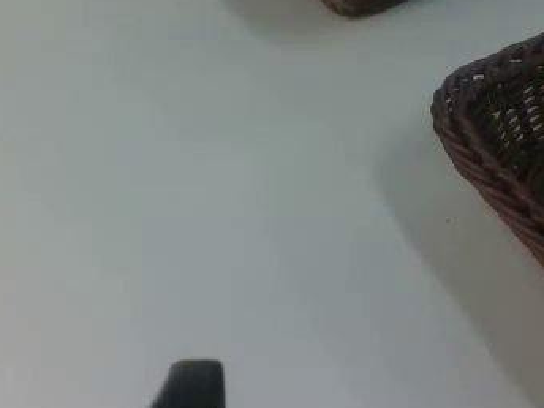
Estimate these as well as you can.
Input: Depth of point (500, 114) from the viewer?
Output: Roughly 474 millimetres.
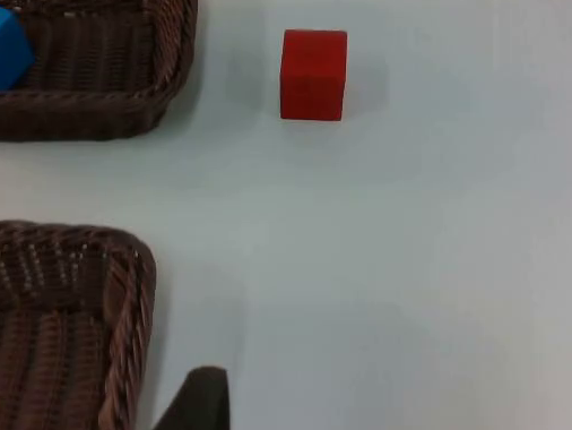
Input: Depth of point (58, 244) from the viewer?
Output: Roughly 414 millimetres.
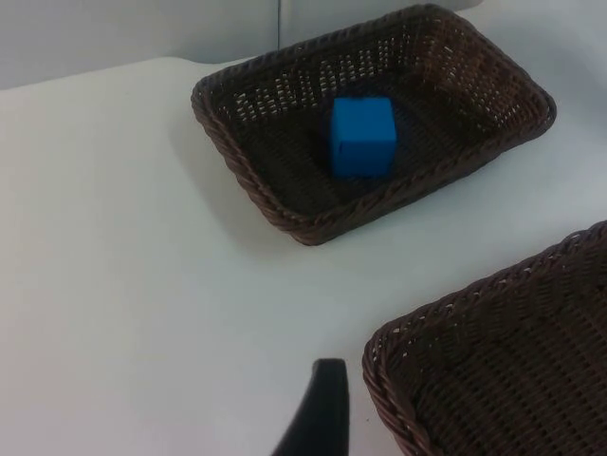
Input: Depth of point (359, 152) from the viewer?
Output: Roughly 501 millimetres.
